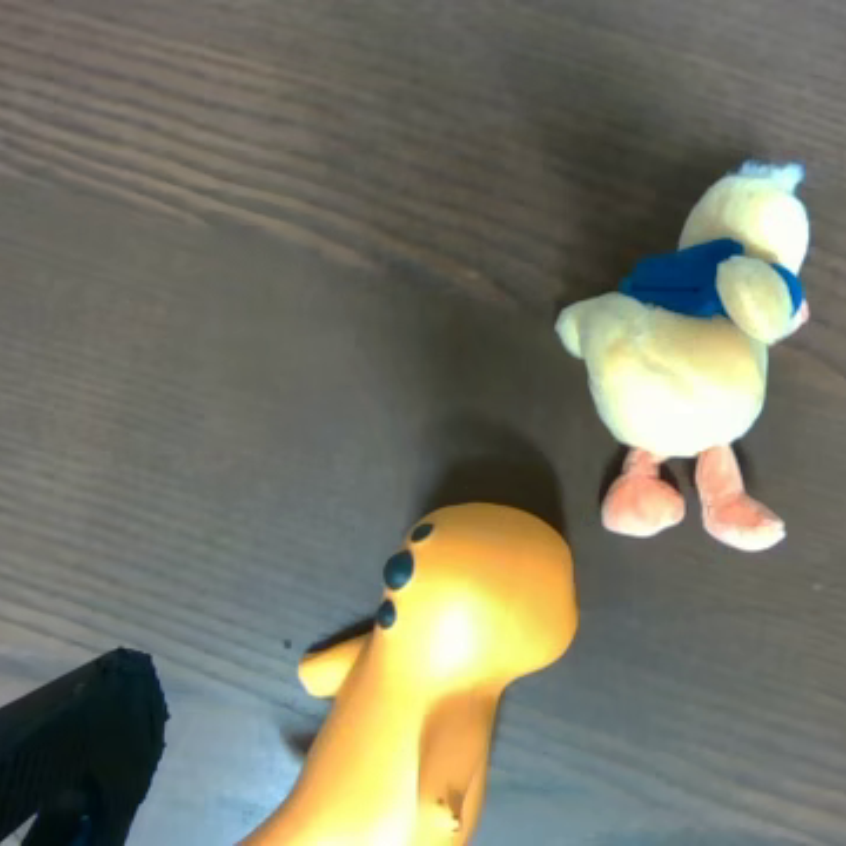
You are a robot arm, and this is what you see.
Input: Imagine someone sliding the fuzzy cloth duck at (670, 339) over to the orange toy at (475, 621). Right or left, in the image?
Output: left
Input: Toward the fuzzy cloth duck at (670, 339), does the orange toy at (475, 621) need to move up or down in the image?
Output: up
